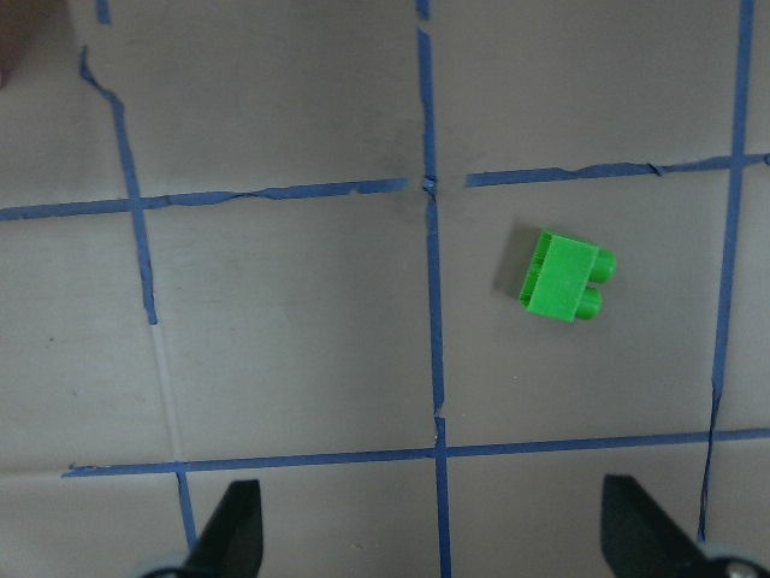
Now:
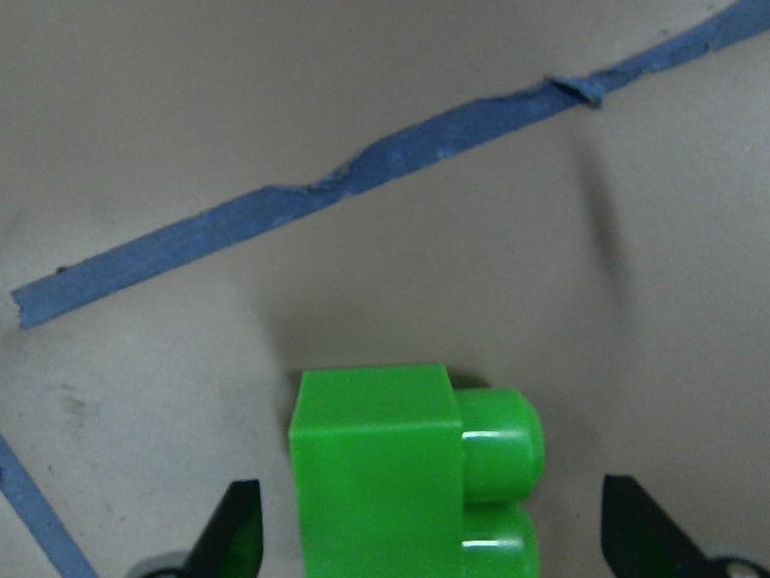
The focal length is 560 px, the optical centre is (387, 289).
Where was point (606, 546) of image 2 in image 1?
on the gripper
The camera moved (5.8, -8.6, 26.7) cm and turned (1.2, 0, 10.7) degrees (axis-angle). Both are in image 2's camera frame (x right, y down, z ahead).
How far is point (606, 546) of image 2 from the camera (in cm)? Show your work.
Same point in image 1: it moves with the camera, so can't triangulate
Depth: about 14.3 cm
